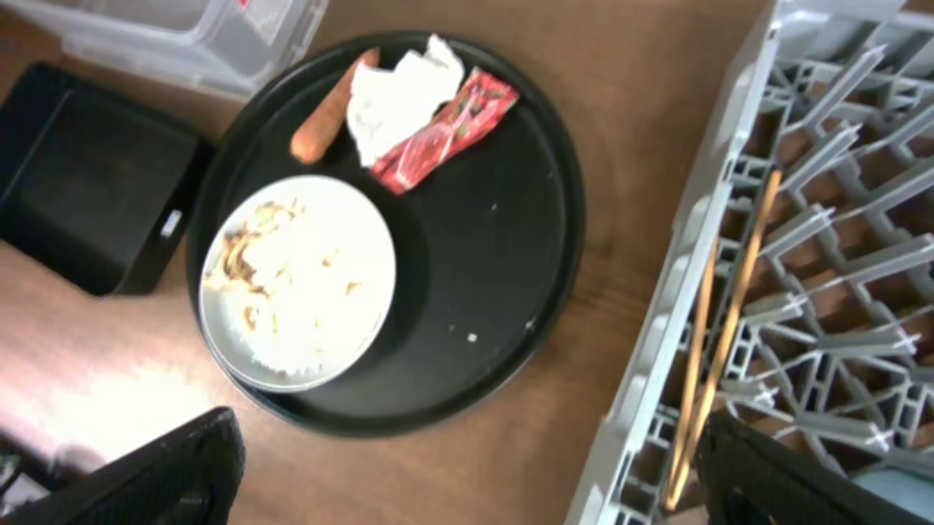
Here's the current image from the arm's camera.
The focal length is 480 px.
Is my hand nearer to the white plate seen at 332,199 or to the chopstick seen at 679,467?
the chopstick
How far must the jaws travel forward to reach the level of the red wrapper seen at 472,114 in centimetres?
36.5 cm
gripper has to go left to reach the carrot seen at 315,133? Return a boolean.
true
Compute the lateral displacement of the red wrapper seen at 472,114 from the center of the fingertips. I need it in centimetres.
right: 0.5 cm
